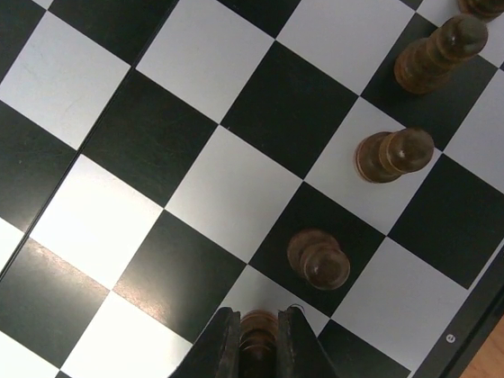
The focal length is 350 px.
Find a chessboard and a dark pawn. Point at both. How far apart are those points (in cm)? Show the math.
Chessboard: pixel (163, 132), depth ≈ 11.0 cm
Dark pawn: pixel (387, 155), depth ≈ 8.8 cm
Gap in the image plane ≈ 6.3 cm
Depth gap = 11.0 - 8.8 = 2.2 cm
Distance = √(gap in the image plane² + depth gap²) = √(6.3² + 2.2²) = 6.7 cm
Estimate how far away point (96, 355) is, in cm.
11.3
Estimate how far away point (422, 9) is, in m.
0.108
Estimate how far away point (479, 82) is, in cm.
10.9
